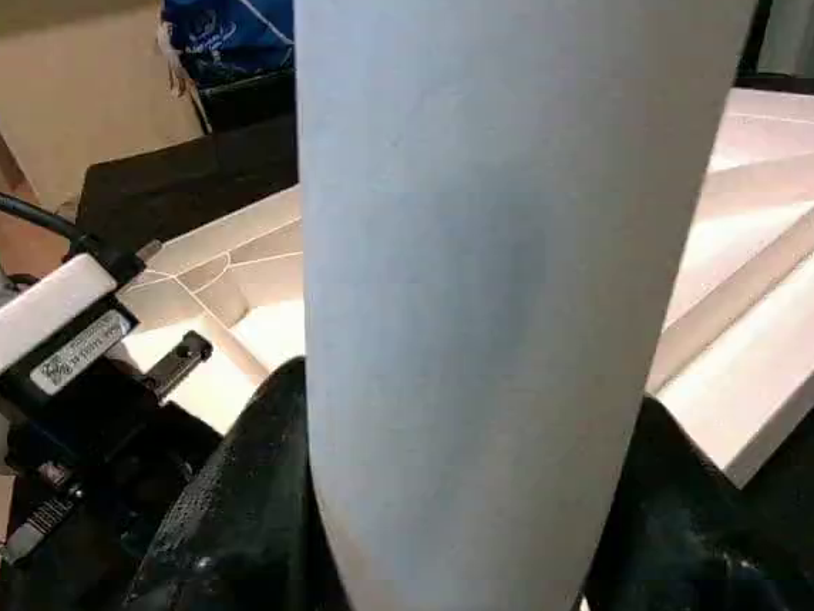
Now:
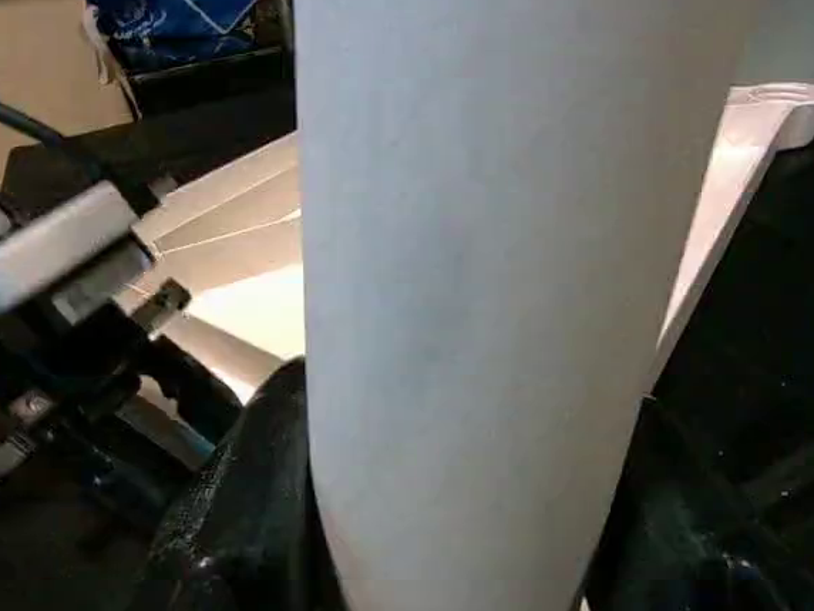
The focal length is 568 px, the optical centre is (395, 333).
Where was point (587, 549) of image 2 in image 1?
on the gripper
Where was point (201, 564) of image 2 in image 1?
on the gripper
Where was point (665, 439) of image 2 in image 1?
on the gripper
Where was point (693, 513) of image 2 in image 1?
on the gripper
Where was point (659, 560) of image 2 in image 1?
on the gripper
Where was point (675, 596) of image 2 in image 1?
on the gripper
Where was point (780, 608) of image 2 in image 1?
on the gripper
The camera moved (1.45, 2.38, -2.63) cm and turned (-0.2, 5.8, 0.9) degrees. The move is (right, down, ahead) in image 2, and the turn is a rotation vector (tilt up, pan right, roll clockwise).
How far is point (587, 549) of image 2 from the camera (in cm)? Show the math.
Same point in image 1: it moves with the camera, so can't triangulate
Depth by eye ~ 7.1 cm
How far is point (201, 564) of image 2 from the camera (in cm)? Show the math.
Same point in image 1: it moves with the camera, so can't triangulate
Depth by eye ~ 5.4 cm
